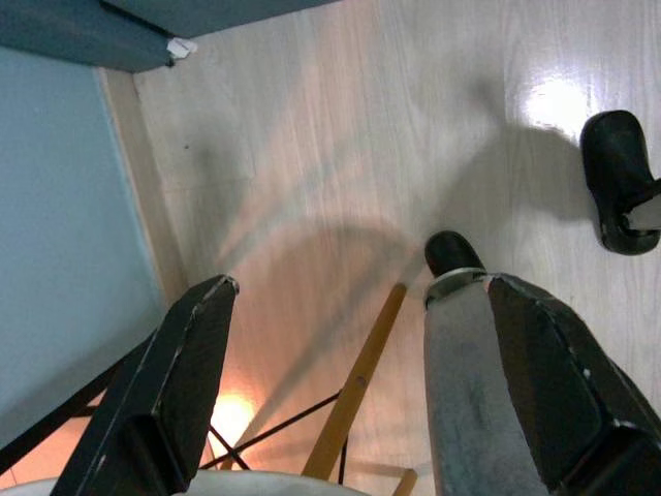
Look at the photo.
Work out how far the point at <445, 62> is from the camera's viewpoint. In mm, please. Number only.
578

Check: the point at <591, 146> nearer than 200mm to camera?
No.

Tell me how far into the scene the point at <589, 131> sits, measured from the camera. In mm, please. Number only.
562

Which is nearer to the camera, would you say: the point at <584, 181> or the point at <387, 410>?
point at <584, 181>

